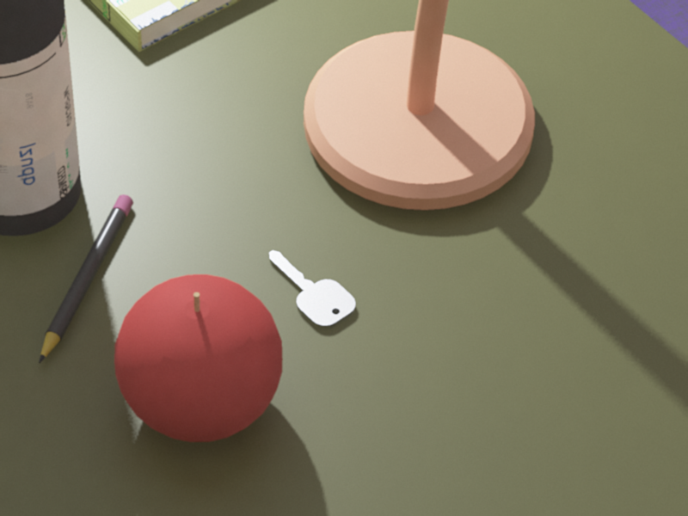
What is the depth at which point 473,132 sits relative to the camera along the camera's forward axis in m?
1.099

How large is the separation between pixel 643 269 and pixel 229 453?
0.728 ft

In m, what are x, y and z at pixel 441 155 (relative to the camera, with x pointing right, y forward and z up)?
(0.047, 1.089, 0.050)

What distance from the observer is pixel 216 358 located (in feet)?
3.120

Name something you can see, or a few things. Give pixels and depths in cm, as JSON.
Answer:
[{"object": "pen", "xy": [86, 273], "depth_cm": 104.8}]

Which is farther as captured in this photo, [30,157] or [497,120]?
[497,120]

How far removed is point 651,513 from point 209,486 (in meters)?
0.193

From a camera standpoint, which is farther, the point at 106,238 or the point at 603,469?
the point at 106,238

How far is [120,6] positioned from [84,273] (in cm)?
17.1

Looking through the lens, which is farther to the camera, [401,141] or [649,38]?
[649,38]

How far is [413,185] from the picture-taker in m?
1.076

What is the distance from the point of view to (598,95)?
114.3 cm

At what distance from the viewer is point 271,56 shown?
3.786 feet

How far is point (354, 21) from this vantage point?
1.172 m

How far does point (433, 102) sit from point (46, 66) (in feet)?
0.669

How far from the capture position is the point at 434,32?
3.483 feet

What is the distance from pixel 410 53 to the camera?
44.58 inches

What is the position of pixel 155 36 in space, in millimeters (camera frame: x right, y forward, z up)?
(-97, 1157, 114)
